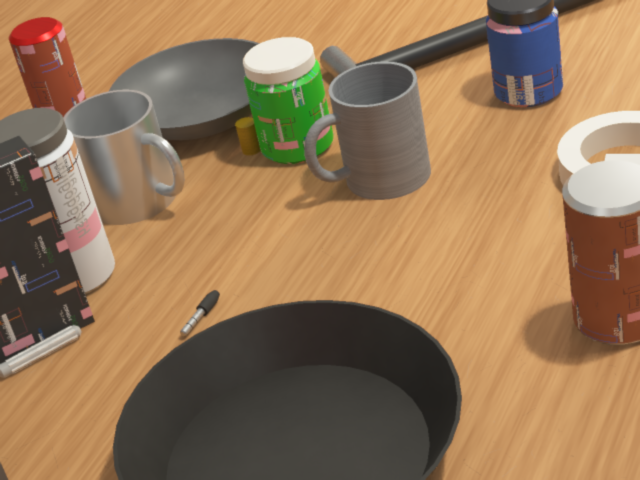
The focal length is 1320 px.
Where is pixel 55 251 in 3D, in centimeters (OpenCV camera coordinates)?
(-20.9, 0.9, 104.1)

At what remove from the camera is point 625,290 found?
92.0 centimetres

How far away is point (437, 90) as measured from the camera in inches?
51.12

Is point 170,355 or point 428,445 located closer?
point 428,445

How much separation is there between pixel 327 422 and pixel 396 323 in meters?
0.087

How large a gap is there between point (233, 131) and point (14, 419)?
41.2 centimetres

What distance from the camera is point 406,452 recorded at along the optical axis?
35.41 inches

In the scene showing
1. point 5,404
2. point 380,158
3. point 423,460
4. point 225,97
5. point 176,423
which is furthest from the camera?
point 225,97

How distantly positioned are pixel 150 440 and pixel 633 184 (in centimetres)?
38.0

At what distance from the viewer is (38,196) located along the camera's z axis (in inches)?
39.84

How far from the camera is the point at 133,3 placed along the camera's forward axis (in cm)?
160.0

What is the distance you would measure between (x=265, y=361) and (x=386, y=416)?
112 mm

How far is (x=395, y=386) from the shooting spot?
37.61 inches

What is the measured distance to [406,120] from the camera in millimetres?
1123

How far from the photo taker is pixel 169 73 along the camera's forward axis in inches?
54.57

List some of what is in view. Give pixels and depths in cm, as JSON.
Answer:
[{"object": "cap", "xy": [248, 136], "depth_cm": 124.9}]

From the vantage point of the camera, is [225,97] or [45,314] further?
[225,97]

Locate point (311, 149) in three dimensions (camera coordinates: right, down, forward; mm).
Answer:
(-7, -78, 1130)
